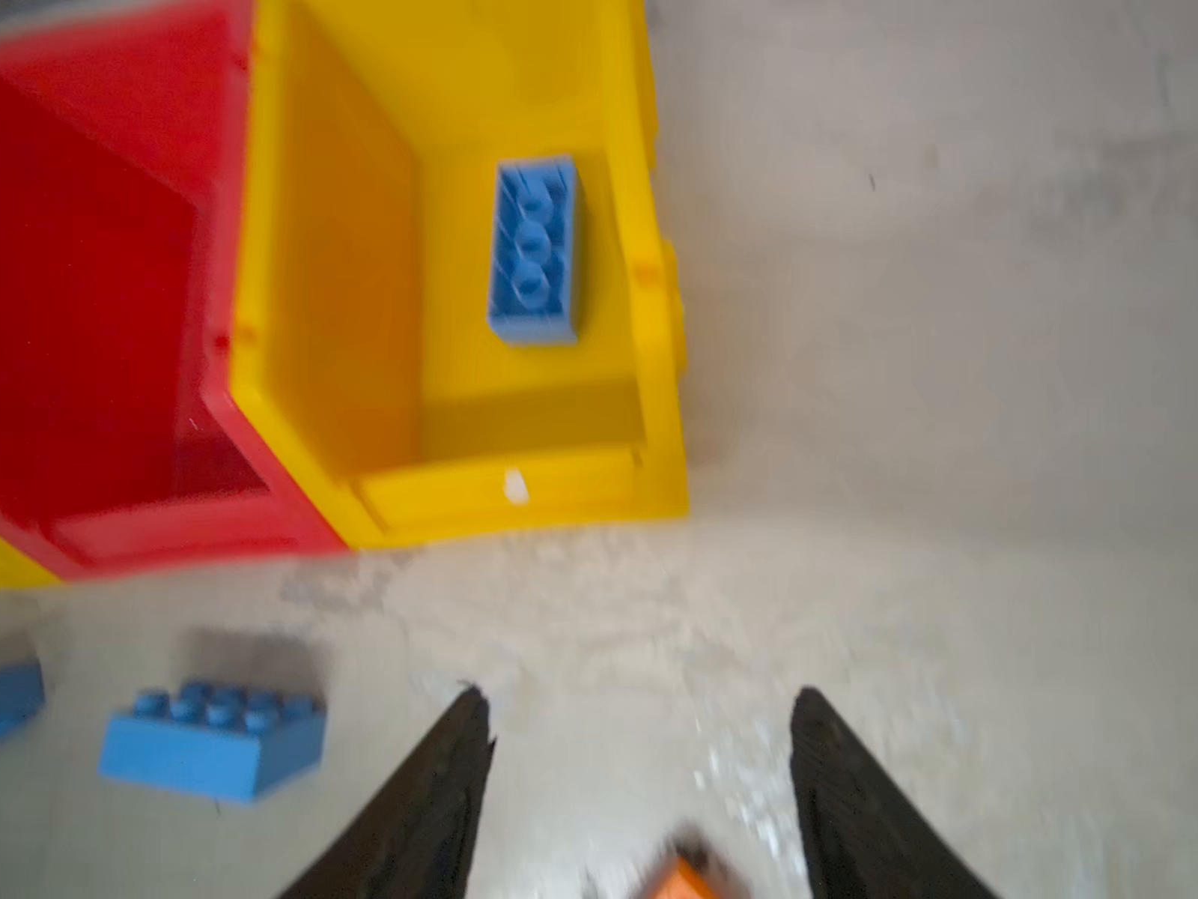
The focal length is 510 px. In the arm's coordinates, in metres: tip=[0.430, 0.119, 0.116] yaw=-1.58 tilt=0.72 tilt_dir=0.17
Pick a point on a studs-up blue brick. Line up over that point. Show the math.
Studs-up blue brick: at (211, 748)
Going straight down, the gripper lands at: (683, 657)
Gap right in the picture ~ -0.166 m
Gap up in the picture ~ -0.030 m
Picture right, in the arm's axes = (cos(yaw), sin(yaw)) = (cos(-1.58), sin(-1.58)) = (-0.009, -1.000)
Picture up, in the arm's axes = (-sin(yaw), cos(yaw)) = (1.000, -0.009)
Move = gap right * picture right + gap up * picture up = -0.166 * (-0.009, -1.000) + (-0.030) * (1.000, -0.009) = (-0.029, 0.166) m
Target = tip + move = (0.430, 0.119) + (-0.029, 0.166) = (0.401, 0.285) m
Distance to move = sqrt((-0.029)**2 + 0.166**2) = 0.169 m
Lined up to begin with (within 0.02 m)? 0.169 >= 0.02, so no
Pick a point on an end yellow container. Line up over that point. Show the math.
End yellow container: at (512, 485)
Going straight down, the gripper lands at: (683, 657)
Gap right in the picture ~ -0.051 m
Gap up in the picture ~ 0.054 m
Picture right, in the arm's axes = (cos(yaw), sin(yaw)) = (cos(-1.58), sin(-1.58)) = (-0.009, -1.000)
Picture up, in the arm's axes = (-sin(yaw), cos(yaw)) = (1.000, -0.009)
Move = gap right * picture right + gap up * picture up = -0.051 * (-0.009, -1.000) + 0.054 * (1.000, -0.009) = (0.054, 0.051) m
Target = tip + move = (0.430, 0.119) + (0.054, 0.051) = (0.484, 0.170) m
Distance to move = sqrt(0.054**2 + 0.051**2) = 0.074 m
Lined up to begin with (within 0.02 m)? 0.074 >= 0.02, so no
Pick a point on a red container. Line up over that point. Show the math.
Red container: at (83, 273)
Going straight down, the gripper lands at: (683, 657)
Gap right in the picture ~ -0.235 m
Gap up in the picture ~ 0.136 m
Picture right, in the arm's axes = (cos(yaw), sin(yaw)) = (cos(-1.58), sin(-1.58)) = (-0.009, -1.000)
Picture up, in the arm's axes = (-sin(yaw), cos(yaw)) = (1.000, -0.009)
Move = gap right * picture right + gap up * picture up = -0.235 * (-0.009, -1.000) + 0.136 * (1.000, -0.009) = (0.138, 0.234) m
Target = tip + move = (0.430, 0.119) + (0.138, 0.234) = (0.568, 0.353) m
Distance to move = sqrt(0.138**2 + 0.234**2) = 0.272 m
Lined up to begin with (within 0.02 m)? 0.272 >= 0.02, so no
